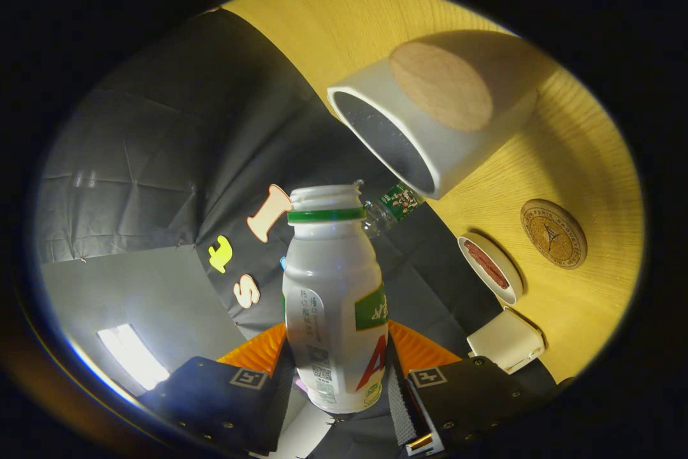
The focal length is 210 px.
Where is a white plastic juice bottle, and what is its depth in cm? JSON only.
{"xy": [334, 299], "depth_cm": 8.2}
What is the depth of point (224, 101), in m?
0.513
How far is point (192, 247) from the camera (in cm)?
111.9
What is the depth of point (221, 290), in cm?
106.7
